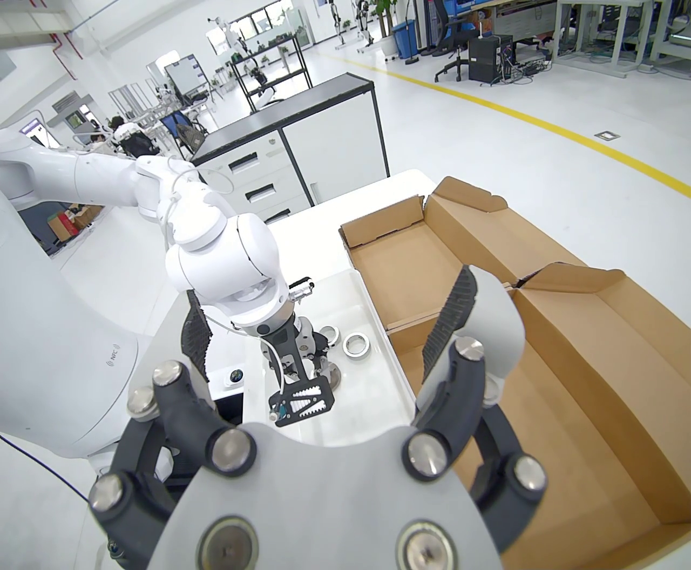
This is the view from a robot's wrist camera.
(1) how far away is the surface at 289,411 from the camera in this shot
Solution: 0.9 ft.
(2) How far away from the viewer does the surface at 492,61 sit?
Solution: 8.8 ft.
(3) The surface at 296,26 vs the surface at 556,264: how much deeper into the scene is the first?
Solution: 16.0 ft.
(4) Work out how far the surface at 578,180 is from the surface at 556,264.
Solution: 5.7 ft.
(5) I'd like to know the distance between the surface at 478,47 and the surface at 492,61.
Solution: 0.9 ft.
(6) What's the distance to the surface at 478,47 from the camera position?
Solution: 9.1 ft.
